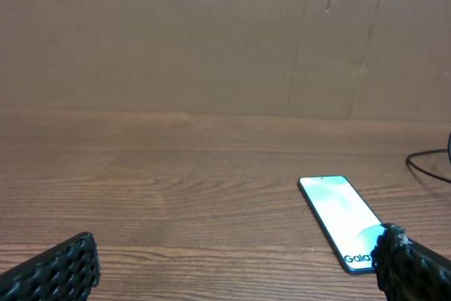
Give me the fingertip distance to the phone. ~11.2in
